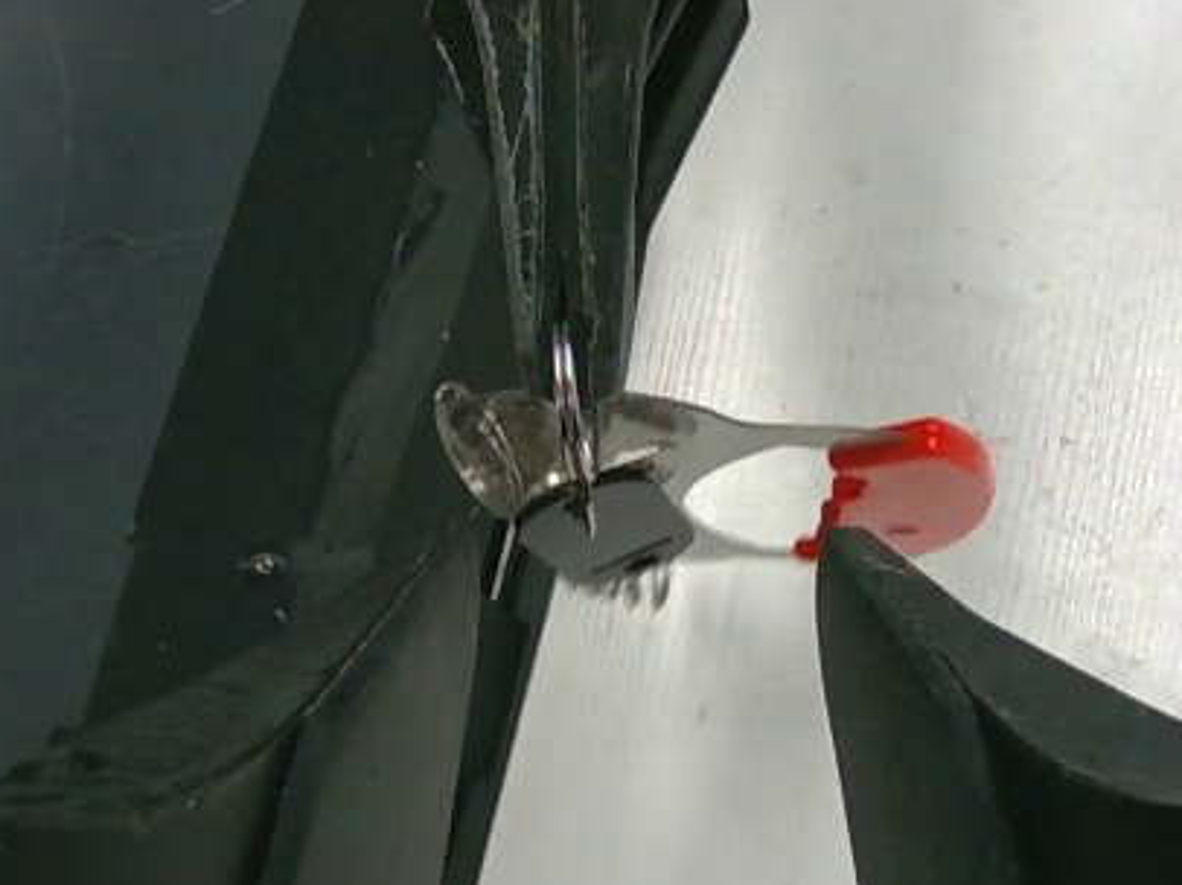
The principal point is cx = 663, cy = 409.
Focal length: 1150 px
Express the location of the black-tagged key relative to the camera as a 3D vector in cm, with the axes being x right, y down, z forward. -0.3, 1.6, 15.4
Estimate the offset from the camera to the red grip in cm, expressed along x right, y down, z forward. 3.9, 1.2, 17.8
